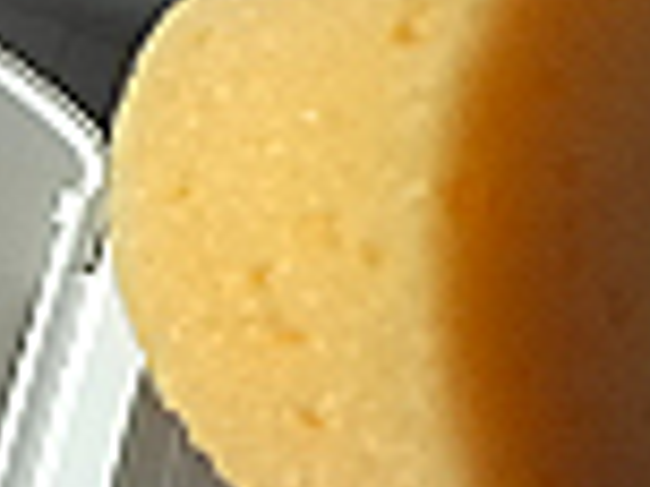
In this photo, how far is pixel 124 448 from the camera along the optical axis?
0.399m

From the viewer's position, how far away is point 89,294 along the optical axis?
437 mm

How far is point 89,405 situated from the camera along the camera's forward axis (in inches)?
16.41

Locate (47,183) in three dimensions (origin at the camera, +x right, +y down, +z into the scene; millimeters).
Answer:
(-153, -34, 443)

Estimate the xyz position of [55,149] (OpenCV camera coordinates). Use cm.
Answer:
(-14.9, -5.3, 44.2)

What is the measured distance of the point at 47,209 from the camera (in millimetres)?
444

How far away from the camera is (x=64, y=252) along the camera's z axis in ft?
1.456

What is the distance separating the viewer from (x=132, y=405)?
1.311 feet

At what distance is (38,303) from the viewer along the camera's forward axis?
1.459 feet

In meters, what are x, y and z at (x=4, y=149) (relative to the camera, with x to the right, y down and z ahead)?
(-0.173, -0.052, 0.437)

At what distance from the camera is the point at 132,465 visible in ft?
1.318

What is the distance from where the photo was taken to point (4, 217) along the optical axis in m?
0.438
